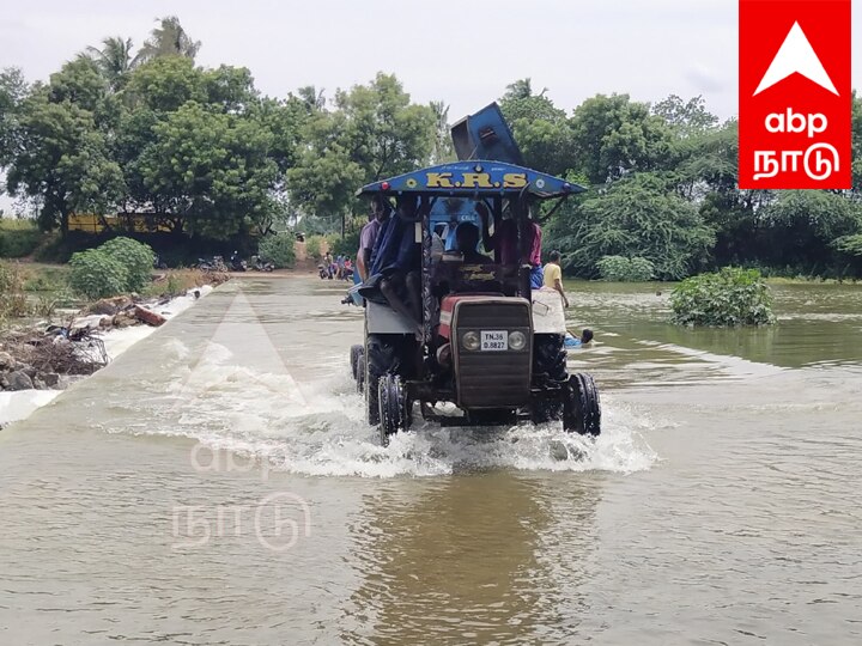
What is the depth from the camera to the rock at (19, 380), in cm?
1256.2
